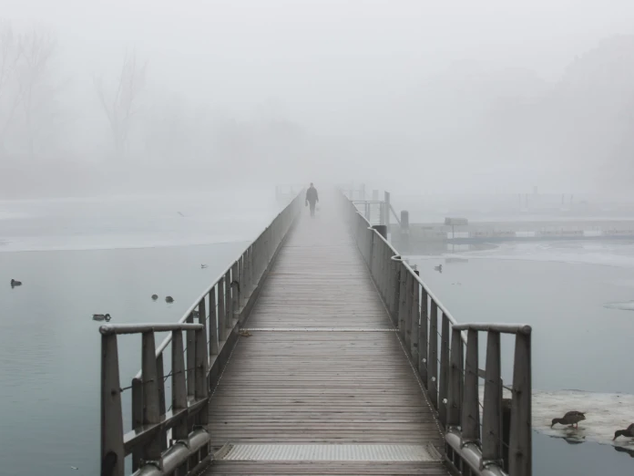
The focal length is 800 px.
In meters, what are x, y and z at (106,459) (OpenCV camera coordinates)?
(-1.14, 1.19, 4.36)

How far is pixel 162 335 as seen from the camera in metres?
26.8

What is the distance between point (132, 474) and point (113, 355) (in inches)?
36.4

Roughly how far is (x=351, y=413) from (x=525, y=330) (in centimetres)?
362

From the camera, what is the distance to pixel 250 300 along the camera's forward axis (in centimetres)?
1264

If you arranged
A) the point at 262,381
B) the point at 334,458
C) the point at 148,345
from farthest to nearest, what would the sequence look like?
the point at 262,381 → the point at 334,458 → the point at 148,345

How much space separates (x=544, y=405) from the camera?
20283mm

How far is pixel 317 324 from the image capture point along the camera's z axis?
11.8 metres

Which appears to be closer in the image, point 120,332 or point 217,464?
point 120,332

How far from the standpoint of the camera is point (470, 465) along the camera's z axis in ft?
17.4

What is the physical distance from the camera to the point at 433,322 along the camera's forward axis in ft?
26.4

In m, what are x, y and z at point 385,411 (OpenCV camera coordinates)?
(0.65, 1.65, 7.64)

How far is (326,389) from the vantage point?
27.6 ft

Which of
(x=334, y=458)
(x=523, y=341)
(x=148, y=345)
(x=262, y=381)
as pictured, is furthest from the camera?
(x=262, y=381)

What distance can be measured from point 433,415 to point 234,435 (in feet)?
6.23

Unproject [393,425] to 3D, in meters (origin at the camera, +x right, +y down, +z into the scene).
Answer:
(0.69, 1.69, 7.24)

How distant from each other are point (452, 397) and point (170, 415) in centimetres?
229

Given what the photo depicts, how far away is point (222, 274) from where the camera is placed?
9.64m

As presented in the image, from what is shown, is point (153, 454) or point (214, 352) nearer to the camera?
point (153, 454)

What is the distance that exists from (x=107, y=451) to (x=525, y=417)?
2.30 meters

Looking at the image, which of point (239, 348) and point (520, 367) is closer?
point (520, 367)

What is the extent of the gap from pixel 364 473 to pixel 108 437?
82.3 inches

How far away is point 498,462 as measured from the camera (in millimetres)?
4996
